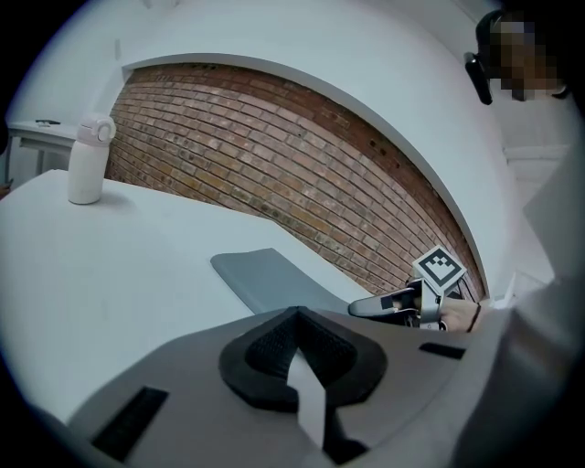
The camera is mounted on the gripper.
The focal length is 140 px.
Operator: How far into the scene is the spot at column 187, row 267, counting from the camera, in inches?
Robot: 6.0 inches
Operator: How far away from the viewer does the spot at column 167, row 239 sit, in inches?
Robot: 6.6 inches
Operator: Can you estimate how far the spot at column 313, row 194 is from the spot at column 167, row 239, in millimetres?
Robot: 597 millimetres
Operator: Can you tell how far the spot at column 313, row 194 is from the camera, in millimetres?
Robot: 649 millimetres
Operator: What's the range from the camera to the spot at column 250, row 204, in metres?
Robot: 0.653 metres
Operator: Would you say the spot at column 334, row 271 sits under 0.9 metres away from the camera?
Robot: Yes
